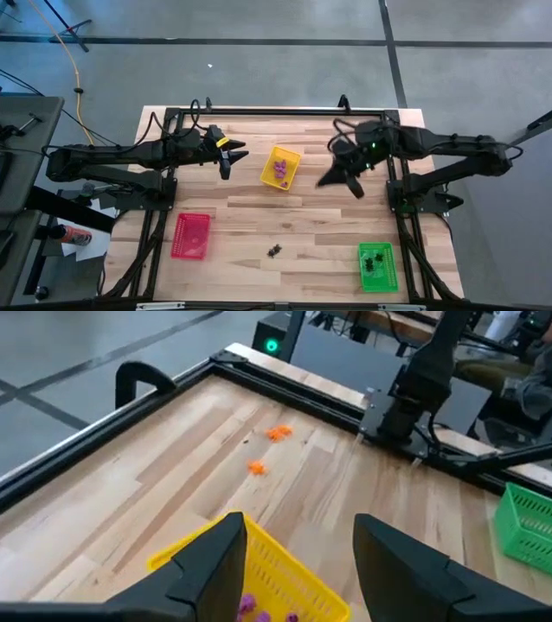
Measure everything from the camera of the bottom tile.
Can you estimate how far the point at 278,550 is from the point at 264,407 in cm? A rough figure will do. Number only. 37
What is the distance between the camera and the yellow tray @ 280,574 in cm? A rough figure will do. Number only. 36
Depth-wise, which is further back, the point at 119,536 or the point at 62,369? point at 62,369
Which is further off, the point at 264,407 or the point at 185,558? point at 264,407
what is distance of the point at 137,380 to the camera
I need it in cm. A rough figure will do. Number only. 59
What is the true 3D distance from the yellow tray @ 280,574 to the point at 137,380 in cm? A rough figure will do. Number only. 41
How much distance separates the camera from the point at 278,550 in cm? A rough figure will do. Number only. 35
